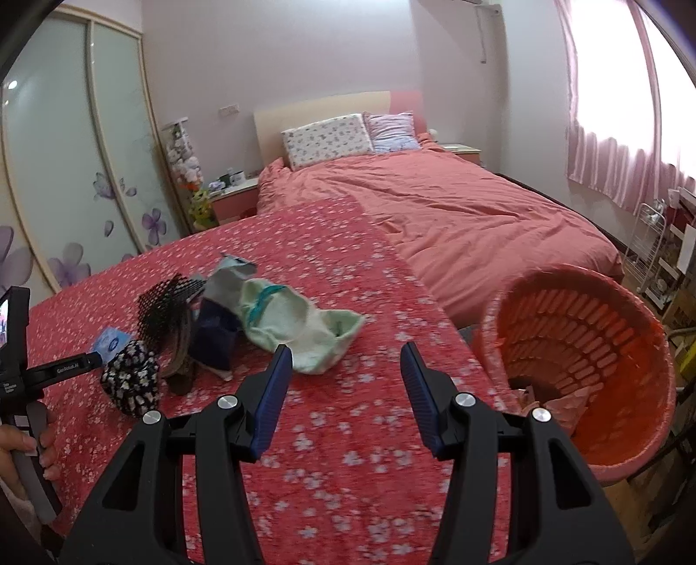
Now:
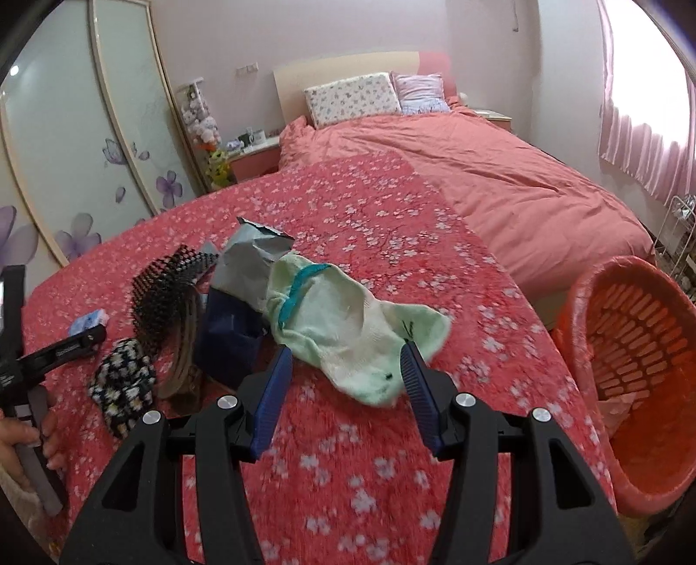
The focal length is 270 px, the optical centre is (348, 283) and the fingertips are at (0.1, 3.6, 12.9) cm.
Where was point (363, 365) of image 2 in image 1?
[304, 351]
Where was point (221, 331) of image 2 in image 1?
[210, 327]
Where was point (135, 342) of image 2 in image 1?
[142, 342]
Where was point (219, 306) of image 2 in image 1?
[208, 312]
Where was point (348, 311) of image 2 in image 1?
[297, 317]
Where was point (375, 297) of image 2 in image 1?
[318, 308]
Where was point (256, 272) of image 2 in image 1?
[234, 287]
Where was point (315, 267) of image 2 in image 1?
[274, 287]
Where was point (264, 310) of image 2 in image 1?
[239, 313]
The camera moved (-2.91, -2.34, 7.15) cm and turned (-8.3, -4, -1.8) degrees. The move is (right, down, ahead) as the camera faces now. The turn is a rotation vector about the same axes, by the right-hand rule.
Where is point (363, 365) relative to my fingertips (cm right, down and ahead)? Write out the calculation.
In image 1: (304, 351)
Lens distortion: small
Without the rotation = (304, 351) rotated by (8.3, 4, 1.8) degrees = (323, 309)
Shift in y = 309 - 365 = -56 px
Pixels from centre = 309 - 283 = 26 px
Depth = (focal length * move down - pixels from centre * move ahead) / shift = (270 * (-2.34) - 26 * 7.15) / (-56) = (-631.8 - 185.9) / (-56) = -817.7 / (-56) = 14.6 cm
Right of the camera ≈ 0.9 cm
Down from the camera ≈ 4.6 cm
Offset = (right, down, depth) - fingertips = (0.9, 4.6, 14.6) - (0.1, 3.6, 12.9) = (0.8, 1.0, 1.7) cm
Between the fingers? maybe
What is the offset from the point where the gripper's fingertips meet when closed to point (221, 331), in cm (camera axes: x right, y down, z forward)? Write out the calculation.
In image 1: (210, 327)
Lens distortion: significant, but it mostly cancels in the depth
Without the rotation = (210, 327) rotated by (8.3, 4, 1.8) degrees = (234, 283)
Shift in y = 283 - 331 = -48 px
Pixels from centre = 283 - 283 = 0 px
Depth = (focal length * move down - pixels from centre * move ahead) / shift = (270 * (-2.34) - 0 * 7.15) / (-48) = (-631.8 - 0) / (-48) = -631.8 / (-48) = 13.2 cm
Right of the camera ≈ -6.8 cm
Down from the camera ≈ 2.6 cm
Offset = (right, down, depth) - fingertips = (-6.8, 2.6, 13.2) - (0.1, 3.6, 12.9) = (-6.9, -1.0, 0.3) cm
Between the fingers? no
